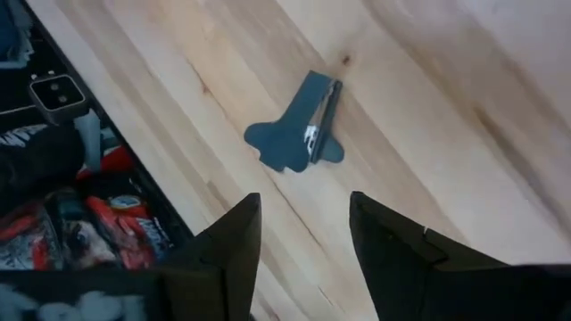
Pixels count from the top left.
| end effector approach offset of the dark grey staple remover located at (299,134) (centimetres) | 3.5 |
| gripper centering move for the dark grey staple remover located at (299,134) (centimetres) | left by 0.4, then up by 1.9 |
